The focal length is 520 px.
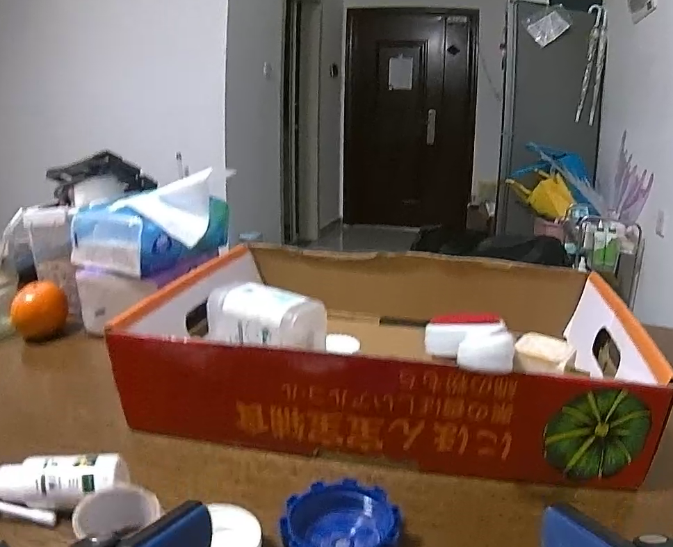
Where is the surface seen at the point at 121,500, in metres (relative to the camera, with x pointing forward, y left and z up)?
(0.213, 0.105, -0.101)

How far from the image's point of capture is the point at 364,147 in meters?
4.656

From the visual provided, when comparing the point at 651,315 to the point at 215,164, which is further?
the point at 215,164

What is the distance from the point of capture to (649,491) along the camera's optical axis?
0.236m

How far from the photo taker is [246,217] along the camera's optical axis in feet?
9.961

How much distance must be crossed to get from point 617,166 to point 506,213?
79.6 cm

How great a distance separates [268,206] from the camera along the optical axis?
3.368 meters

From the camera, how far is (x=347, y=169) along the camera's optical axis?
15.565ft

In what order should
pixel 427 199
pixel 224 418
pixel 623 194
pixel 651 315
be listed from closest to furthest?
1. pixel 224 418
2. pixel 651 315
3. pixel 623 194
4. pixel 427 199

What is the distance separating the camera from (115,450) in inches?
11.32

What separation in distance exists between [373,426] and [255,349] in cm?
7.3

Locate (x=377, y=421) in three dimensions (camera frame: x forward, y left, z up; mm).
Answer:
(260, -21, -76)

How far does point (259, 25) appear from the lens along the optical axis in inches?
114.67

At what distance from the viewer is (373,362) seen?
25.0 centimetres

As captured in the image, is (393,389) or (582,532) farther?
(393,389)

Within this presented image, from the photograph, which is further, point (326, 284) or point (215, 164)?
point (215, 164)

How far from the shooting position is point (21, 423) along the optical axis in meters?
0.318

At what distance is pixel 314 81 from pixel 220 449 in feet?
13.132

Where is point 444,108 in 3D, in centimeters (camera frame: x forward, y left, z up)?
(438.6, -91.5, 149.3)

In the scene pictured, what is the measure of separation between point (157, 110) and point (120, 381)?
2741 millimetres

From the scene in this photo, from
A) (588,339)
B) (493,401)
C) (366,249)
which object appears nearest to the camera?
(493,401)

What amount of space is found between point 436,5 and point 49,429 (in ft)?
15.437

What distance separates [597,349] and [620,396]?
140 mm
